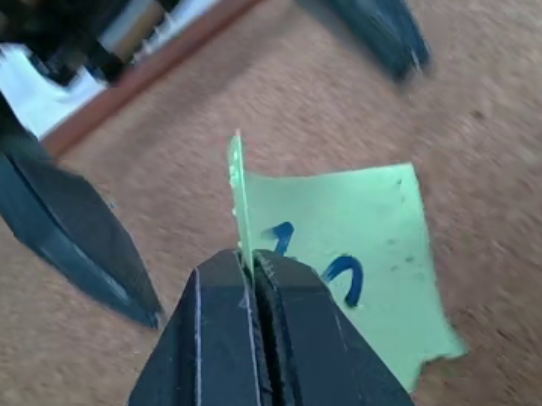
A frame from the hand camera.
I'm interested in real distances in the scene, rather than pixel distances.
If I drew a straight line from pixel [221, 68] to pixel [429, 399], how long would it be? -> 0.151 metres
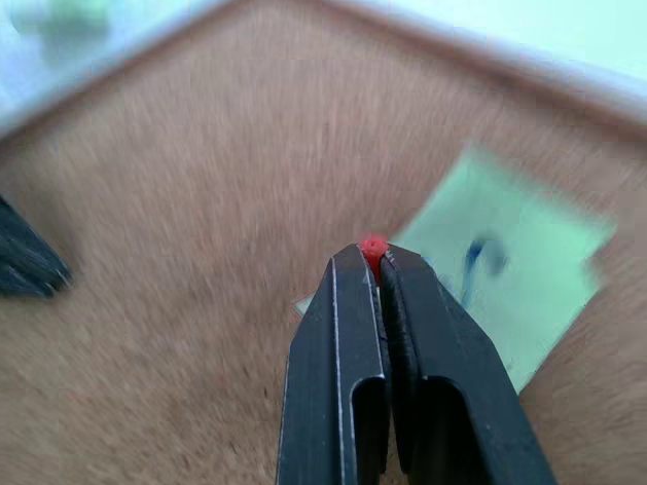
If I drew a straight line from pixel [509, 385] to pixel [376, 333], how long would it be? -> 0.020 metres
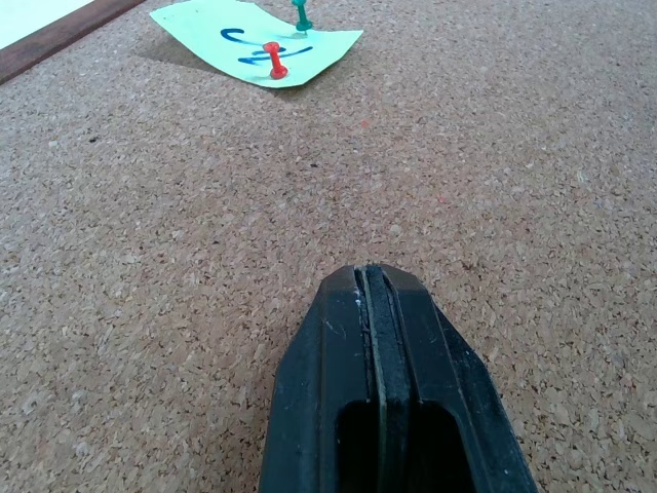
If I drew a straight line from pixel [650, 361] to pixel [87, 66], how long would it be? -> 0.221 metres
